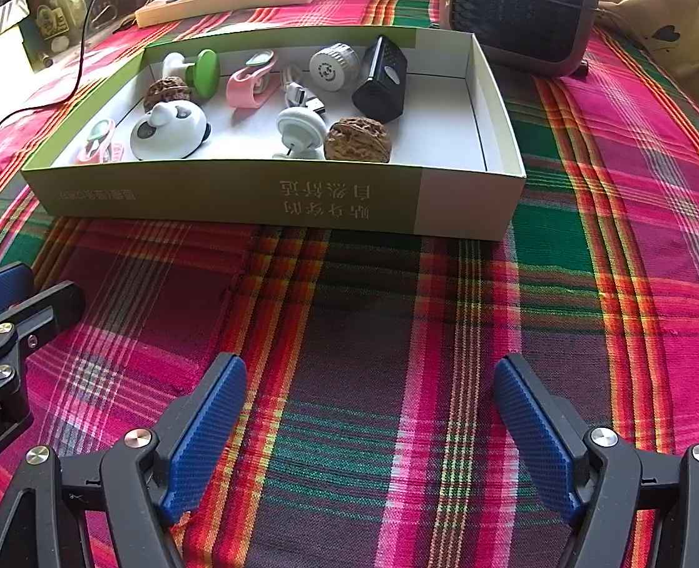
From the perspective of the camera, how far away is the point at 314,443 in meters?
0.110

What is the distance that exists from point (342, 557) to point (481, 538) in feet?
0.132

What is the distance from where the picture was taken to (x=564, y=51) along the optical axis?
20.3 cm

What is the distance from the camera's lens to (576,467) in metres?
0.062

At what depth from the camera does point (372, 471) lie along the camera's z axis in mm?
105

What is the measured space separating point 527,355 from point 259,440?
0.093 metres

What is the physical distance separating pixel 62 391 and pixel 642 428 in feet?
0.716

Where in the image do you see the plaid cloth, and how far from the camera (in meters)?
(652, 277), 0.135 meters

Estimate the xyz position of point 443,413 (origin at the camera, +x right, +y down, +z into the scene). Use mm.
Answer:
(29, 41, 114)

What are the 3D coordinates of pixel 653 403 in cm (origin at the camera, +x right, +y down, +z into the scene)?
(11.1, 4.7, 10.5)

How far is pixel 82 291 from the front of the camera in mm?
137

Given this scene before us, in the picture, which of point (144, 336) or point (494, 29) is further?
point (494, 29)

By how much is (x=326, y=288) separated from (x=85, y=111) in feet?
0.641

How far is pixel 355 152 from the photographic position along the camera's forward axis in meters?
0.154

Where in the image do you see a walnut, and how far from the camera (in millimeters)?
[358, 141], 154 millimeters

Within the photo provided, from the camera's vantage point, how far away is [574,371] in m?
0.117

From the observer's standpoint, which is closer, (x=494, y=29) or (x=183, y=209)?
(x=183, y=209)

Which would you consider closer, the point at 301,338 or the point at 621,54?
the point at 301,338

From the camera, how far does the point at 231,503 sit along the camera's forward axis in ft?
0.327
